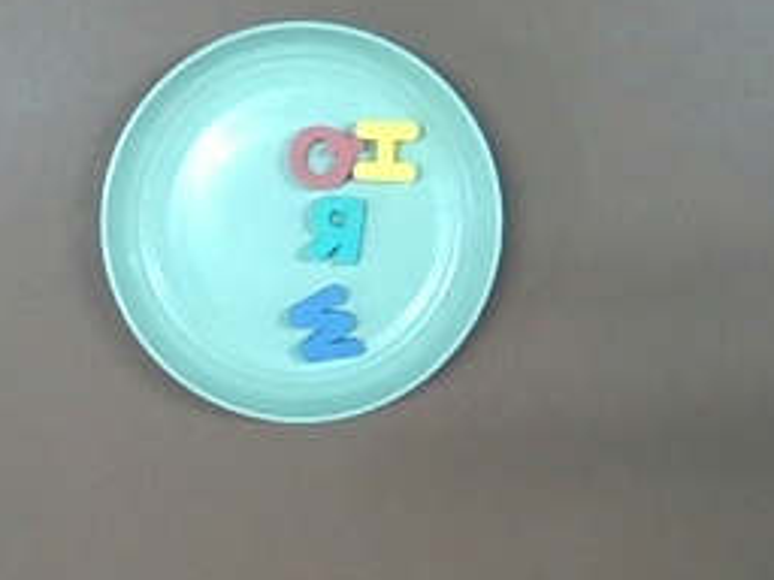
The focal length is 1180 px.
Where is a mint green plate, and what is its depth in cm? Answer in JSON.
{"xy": [213, 225], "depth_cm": 60.4}
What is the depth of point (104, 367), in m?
0.62
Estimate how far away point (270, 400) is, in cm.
60.6
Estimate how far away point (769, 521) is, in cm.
62.7
